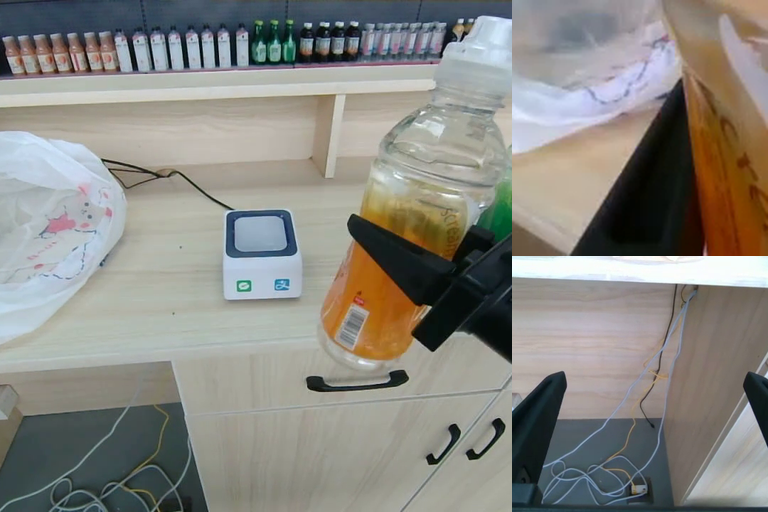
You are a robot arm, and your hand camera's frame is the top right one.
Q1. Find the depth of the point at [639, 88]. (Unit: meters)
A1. 0.499

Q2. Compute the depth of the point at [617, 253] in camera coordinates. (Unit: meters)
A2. 0.082

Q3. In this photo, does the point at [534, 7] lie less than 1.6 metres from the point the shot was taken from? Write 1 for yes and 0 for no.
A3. 1

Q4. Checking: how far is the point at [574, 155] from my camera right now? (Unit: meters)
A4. 0.491

